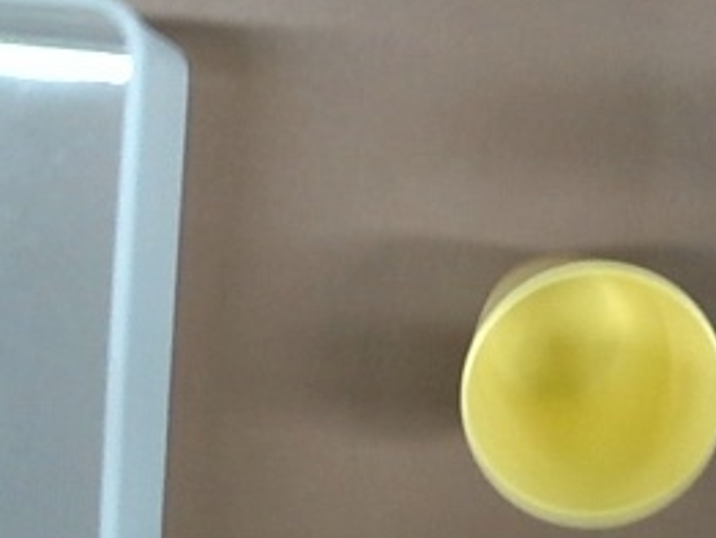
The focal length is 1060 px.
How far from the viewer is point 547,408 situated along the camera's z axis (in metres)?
0.369

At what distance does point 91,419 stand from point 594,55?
0.219 m

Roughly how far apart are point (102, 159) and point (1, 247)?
4.7 cm

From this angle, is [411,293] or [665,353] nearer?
[665,353]

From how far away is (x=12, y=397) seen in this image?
38.8 centimetres

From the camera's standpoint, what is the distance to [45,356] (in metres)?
0.385

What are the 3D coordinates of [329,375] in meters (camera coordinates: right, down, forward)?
(-0.010, 0.038, 0.381)

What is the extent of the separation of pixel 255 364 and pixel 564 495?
0.126 metres

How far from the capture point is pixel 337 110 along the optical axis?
364 mm

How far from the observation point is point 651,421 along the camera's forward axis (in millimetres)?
340

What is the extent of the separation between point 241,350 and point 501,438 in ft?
0.341

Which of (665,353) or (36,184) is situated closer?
(665,353)

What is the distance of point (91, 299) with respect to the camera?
38.1 cm

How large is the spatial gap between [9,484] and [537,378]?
194mm

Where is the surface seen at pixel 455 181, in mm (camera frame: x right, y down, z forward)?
(34, -30, 367)

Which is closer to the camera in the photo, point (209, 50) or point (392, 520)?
point (209, 50)

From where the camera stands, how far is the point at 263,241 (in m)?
0.374

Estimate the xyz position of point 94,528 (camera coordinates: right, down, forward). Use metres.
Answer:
(-0.095, 0.095, 0.395)

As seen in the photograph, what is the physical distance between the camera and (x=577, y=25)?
355mm

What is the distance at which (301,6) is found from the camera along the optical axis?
14.15 inches

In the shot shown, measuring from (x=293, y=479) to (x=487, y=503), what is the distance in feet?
0.234
